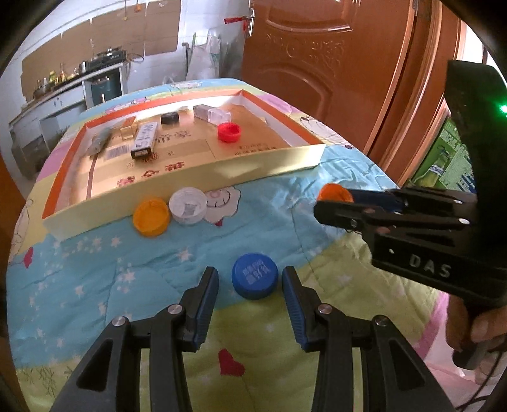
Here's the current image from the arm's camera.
Which way would a fan aimed from the yellow-orange cap at <150, 217> at the blue cap at <255, 275> push the air, right or left as seen by the camera?
Right.
If this photo were rotated 90 degrees clockwise, would the yellow-orange cap at <150, 217> end up nearer the top or bottom?
Top.
